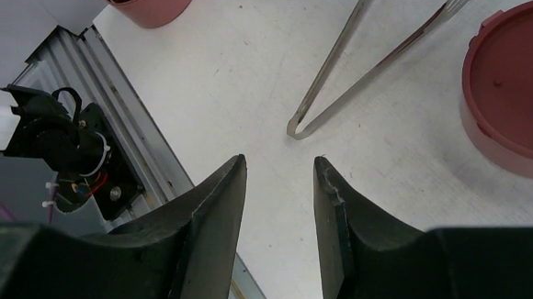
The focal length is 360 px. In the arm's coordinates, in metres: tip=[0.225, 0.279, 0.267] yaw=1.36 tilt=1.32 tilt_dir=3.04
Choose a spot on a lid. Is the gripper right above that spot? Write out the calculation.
Lid: pixel (526, 64)
Spot straight below the gripper: (379, 232)
Error right in the image ≈ 0.145 m
Error up in the image ≈ 0.124 m
Image right, in the arm's axes = (cos(yaw), sin(yaw)) = (cos(1.36), sin(1.36)) = (0.209, 0.978)
Image up, in the arm's axes = (-sin(yaw), cos(yaw)) = (-0.978, 0.209)
Move = error right · image right + error up · image up = 0.145 · (0.209, 0.978) + 0.124 · (-0.978, 0.209) = (-0.091, 0.168) m
Target = tip + move = (0.225, 0.279) + (-0.091, 0.168) = (0.134, 0.447) m
Length of the move = √((-0.091)² + 0.168²) = 0.191 m
Lined up (within 0.02 m)? 0.191 ≥ 0.02, so no
